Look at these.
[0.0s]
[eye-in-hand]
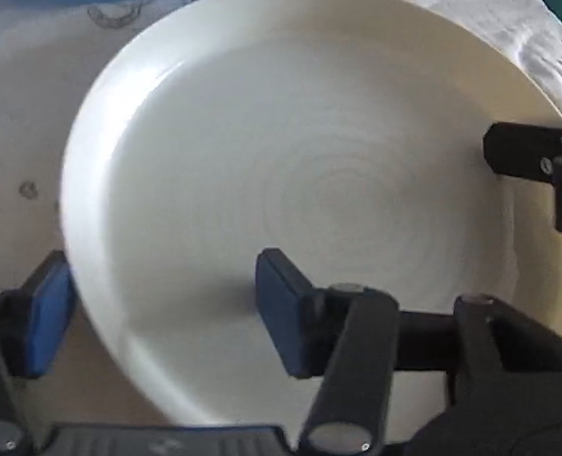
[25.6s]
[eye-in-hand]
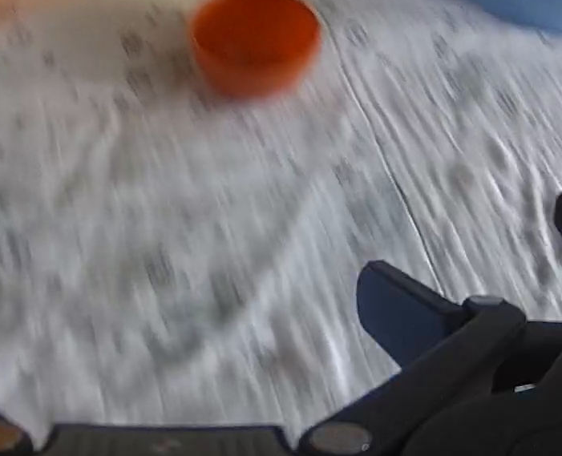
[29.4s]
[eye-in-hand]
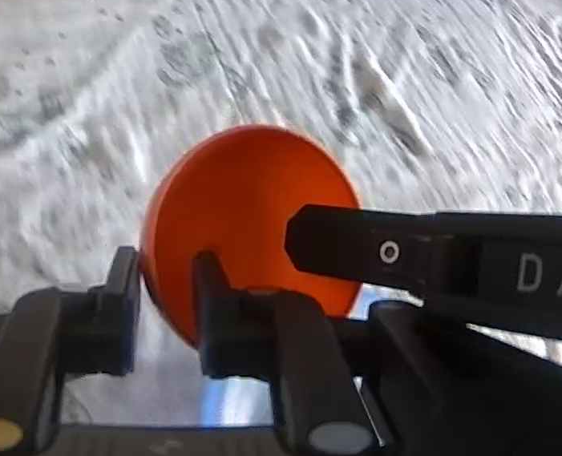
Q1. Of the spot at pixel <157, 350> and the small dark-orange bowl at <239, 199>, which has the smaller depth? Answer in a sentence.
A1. It looks like the small dark-orange bowl at <239, 199> is nearer.

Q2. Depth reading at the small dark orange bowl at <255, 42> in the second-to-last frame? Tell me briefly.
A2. Roughly 0.304 m.

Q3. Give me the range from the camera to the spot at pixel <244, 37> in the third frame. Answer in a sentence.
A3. It's 0.349 m away.

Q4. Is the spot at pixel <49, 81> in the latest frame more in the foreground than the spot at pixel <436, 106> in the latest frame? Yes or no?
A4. yes

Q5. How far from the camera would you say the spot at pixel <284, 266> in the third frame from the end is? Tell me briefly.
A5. Estimated at 0.139 m.

